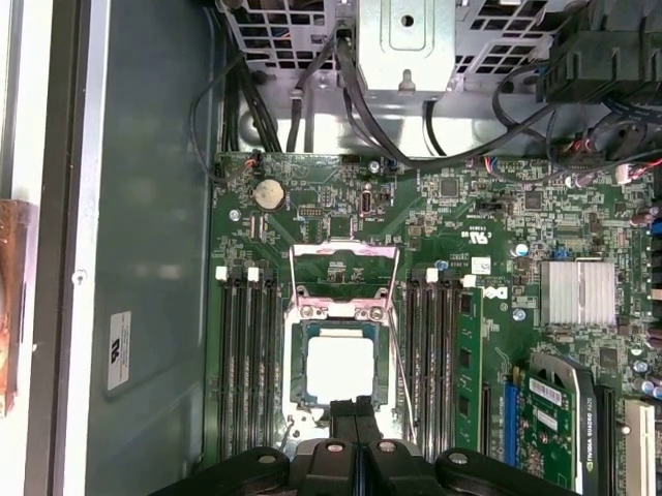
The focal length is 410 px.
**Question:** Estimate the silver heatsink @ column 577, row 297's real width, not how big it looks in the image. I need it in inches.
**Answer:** 1.9 in

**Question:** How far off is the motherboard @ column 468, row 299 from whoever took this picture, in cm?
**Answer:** 25.9 cm

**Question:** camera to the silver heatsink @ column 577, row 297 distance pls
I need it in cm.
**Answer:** 26.7 cm

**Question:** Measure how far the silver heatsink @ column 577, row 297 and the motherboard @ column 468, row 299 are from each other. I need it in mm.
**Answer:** 76 mm

